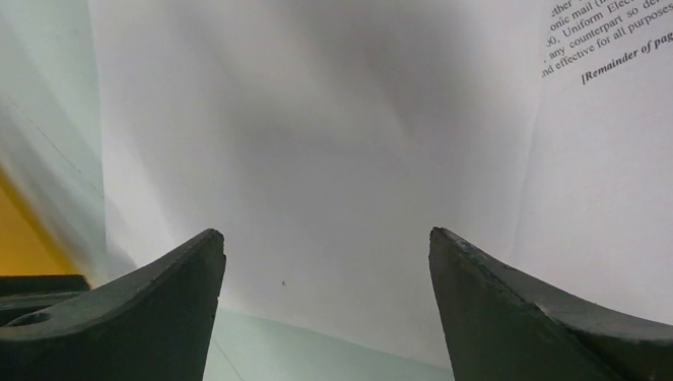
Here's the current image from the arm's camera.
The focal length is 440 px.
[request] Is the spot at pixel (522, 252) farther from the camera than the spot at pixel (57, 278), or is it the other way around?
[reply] the spot at pixel (57, 278)
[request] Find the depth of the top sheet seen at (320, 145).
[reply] 19.7 cm
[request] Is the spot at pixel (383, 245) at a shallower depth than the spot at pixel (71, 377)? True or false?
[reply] false
